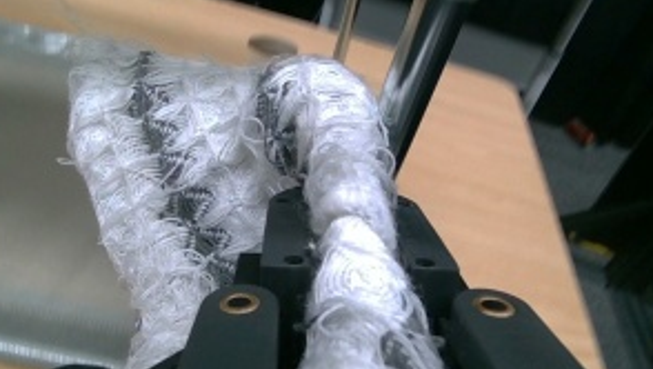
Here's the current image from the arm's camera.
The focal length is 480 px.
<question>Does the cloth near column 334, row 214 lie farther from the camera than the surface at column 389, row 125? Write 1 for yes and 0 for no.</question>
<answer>0</answer>
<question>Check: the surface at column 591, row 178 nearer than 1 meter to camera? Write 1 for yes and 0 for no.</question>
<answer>0</answer>
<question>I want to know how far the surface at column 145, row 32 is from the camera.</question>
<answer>Around 0.438 meters.</answer>
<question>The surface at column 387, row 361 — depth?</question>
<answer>Around 0.067 meters.</answer>
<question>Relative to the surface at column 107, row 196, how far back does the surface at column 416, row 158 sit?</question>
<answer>Around 0.212 meters.</answer>
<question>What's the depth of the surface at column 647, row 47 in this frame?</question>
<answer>Around 1.802 meters.</answer>
